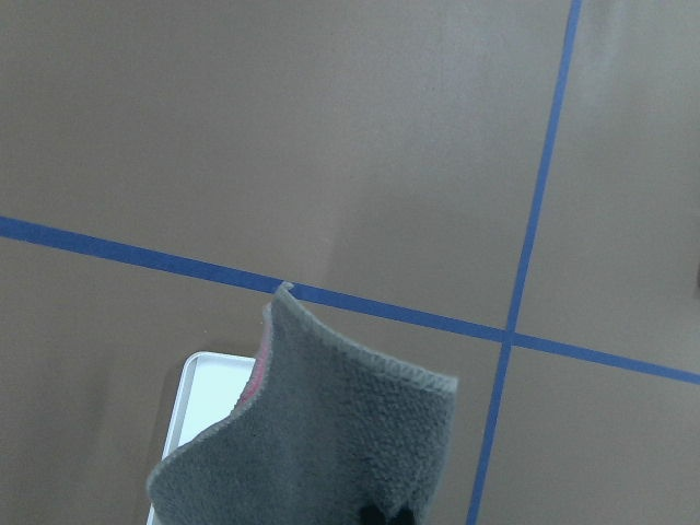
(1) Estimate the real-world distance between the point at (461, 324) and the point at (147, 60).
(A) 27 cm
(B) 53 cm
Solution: (A) 27 cm
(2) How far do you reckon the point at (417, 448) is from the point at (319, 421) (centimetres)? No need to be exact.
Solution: 3 cm
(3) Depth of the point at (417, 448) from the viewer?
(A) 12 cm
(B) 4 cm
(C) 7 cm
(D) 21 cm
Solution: (A) 12 cm
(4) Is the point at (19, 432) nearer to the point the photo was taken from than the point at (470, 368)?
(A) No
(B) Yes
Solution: (B) Yes
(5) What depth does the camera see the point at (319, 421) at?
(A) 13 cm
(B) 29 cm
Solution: (A) 13 cm
